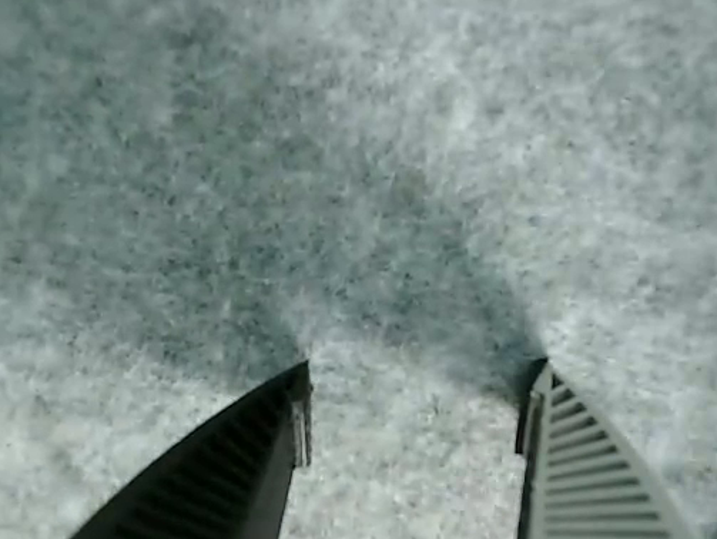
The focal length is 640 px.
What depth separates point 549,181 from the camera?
108 mm

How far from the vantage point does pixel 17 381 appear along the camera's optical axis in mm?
119

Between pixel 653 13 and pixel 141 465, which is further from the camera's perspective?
pixel 141 465

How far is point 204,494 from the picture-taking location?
9.2 cm

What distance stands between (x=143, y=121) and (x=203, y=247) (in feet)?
0.074

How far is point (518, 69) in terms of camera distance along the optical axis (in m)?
0.102

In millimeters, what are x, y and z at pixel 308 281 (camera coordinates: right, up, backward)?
(-9, -2, -113)

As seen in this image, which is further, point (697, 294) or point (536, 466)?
point (697, 294)

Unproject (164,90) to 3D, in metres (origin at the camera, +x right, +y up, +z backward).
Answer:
(-0.031, 0.028, -0.103)

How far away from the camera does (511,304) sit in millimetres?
115

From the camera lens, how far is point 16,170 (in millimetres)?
107

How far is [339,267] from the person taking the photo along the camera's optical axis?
4.42 inches

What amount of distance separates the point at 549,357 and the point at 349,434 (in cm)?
4.0

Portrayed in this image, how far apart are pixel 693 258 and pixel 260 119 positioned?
77mm

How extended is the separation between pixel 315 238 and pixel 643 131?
0.056 metres

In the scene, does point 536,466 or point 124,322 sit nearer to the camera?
point 536,466

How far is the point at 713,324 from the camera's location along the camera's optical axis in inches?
4.58

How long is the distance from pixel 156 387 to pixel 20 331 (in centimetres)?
2.6

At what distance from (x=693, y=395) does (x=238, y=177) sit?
3.61 inches

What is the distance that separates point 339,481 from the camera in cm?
12.6

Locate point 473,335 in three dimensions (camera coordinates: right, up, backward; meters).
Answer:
(0.021, -0.012, -0.116)
